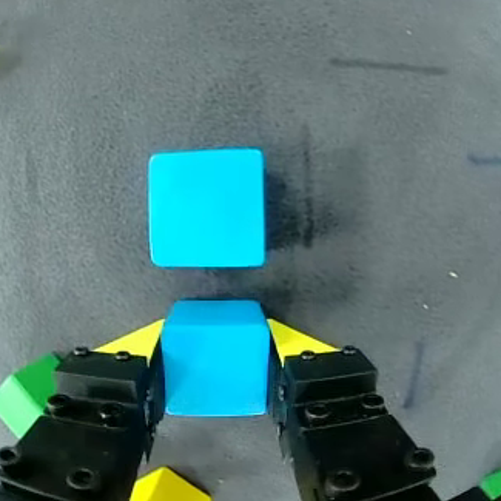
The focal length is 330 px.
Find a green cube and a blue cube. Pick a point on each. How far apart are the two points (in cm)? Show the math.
Green cube: at (23, 393), depth ≈ 8.8 cm
Blue cube: at (205, 193), depth ≈ 8.2 cm
Offset across the image ≈ 10.0 cm
Depth offset = 8.8 − 8.2 = 0.6 cm
Total distance = √(offset across the image² + depth offset²) = √(10.0² + 0.6²) = 10.0 cm
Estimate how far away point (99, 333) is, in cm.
11.5
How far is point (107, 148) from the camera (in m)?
0.118
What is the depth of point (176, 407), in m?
0.080
